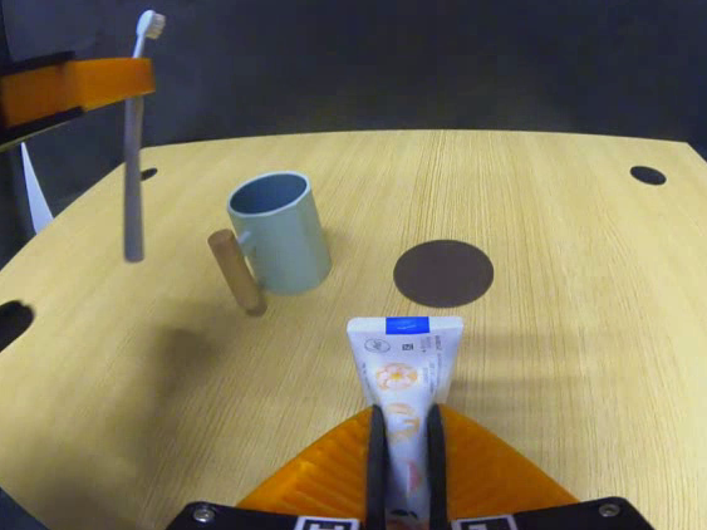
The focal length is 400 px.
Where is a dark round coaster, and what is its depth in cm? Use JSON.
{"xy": [443, 268], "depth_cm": 36.2}
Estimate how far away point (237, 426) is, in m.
0.244
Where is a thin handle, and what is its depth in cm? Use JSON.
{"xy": [226, 249], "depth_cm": 27.5}
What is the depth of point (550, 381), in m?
0.256
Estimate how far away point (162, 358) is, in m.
0.294
